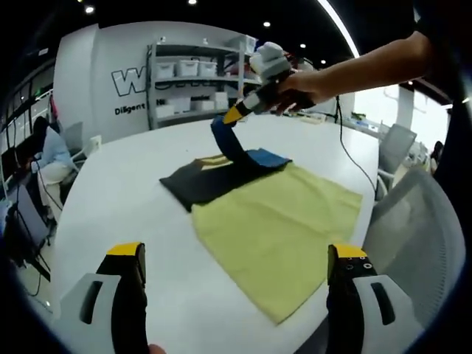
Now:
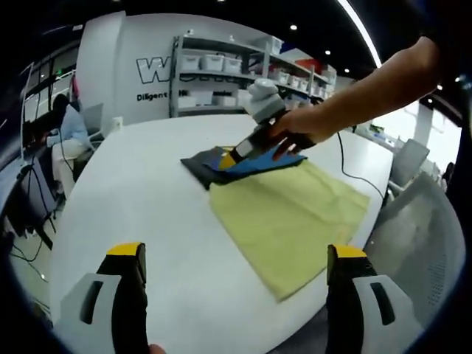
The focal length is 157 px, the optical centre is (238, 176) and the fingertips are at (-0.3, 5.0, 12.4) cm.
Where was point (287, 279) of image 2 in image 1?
[282, 301]
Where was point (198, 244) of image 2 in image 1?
[188, 275]
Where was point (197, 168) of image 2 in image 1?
[177, 188]
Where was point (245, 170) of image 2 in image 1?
[228, 183]
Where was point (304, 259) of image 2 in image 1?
[299, 278]
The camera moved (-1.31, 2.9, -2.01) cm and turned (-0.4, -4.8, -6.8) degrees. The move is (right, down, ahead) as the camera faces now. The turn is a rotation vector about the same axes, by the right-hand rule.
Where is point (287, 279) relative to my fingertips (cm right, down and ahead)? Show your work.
Match in image 1: (282, 301)
Lens distortion: too large to triangulate
Depth by eye ~ 15.6 cm
Right of the camera ~ 6.0 cm
Down from the camera ~ 12.7 cm
From the fingertips = (right, down, depth) - fingertips = (6.0, 12.7, 15.6) - (-0.3, 5.0, 12.4) = (6.3, 7.7, 3.2) cm
Is that point where the fingertips would close? no
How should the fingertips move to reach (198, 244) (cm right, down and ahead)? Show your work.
Match in image 1: (188, 275)
Lens distortion: too large to triangulate
Depth by eye ~ 19.5 cm
Right of the camera ~ -5.5 cm
Down from the camera ~ 9.3 cm
From the fingertips = (right, down, depth) - fingertips = (-5.5, 9.3, 19.5) - (-0.3, 5.0, 12.4) = (-5.2, 4.3, 7.1) cm
Is that point where the fingertips would close? no
